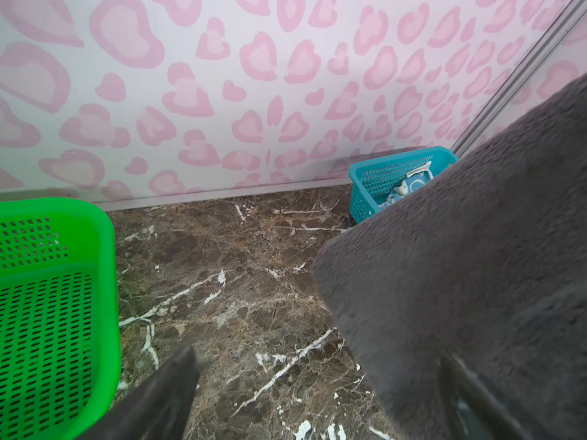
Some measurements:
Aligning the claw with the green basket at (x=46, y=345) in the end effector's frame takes 31.4 cm left and 16.8 cm down.
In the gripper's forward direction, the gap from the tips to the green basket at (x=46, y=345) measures 14.0 cm.
